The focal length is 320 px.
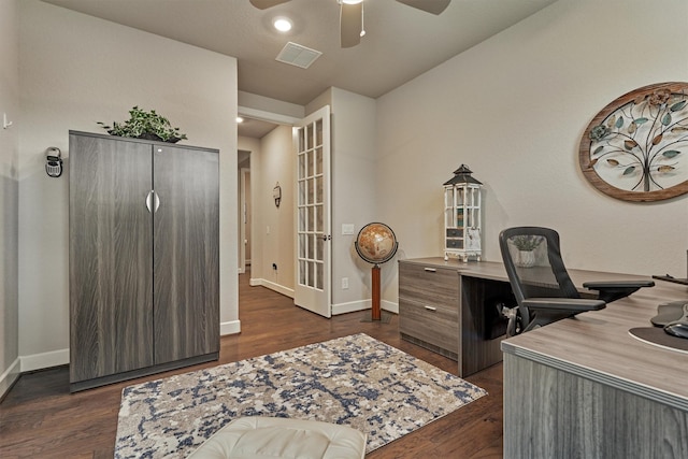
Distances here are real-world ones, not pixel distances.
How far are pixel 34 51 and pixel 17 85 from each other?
32 cm

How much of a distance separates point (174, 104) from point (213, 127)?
375mm

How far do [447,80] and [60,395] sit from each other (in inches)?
166

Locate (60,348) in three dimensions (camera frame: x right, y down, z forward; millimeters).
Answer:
(-2278, 960, 2545)

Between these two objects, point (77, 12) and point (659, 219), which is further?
point (77, 12)

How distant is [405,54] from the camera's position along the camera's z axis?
10.6 feet

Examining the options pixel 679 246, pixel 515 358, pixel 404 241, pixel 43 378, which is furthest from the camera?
pixel 404 241

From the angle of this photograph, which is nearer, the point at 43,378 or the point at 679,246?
the point at 679,246

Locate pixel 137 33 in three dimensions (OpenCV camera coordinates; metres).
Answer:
(-1.85, -1.74, 2.82)

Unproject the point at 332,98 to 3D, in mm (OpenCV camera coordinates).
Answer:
(-142, -1654, 3990)

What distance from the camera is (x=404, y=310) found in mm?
2986

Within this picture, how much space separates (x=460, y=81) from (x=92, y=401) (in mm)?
4019

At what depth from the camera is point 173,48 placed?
298 centimetres

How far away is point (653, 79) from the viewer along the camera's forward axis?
2.04 meters

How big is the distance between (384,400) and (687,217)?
2149 mm

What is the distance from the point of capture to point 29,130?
7.97 ft

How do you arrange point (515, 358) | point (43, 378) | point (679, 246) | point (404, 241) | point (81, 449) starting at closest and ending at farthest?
point (515, 358) < point (81, 449) < point (679, 246) < point (43, 378) < point (404, 241)

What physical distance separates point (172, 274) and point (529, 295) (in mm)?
2419

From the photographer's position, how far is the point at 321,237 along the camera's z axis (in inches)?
158

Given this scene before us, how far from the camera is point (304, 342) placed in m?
3.02

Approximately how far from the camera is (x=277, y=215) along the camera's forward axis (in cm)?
545

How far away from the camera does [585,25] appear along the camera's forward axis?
2322 millimetres

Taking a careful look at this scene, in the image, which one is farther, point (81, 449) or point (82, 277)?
point (82, 277)
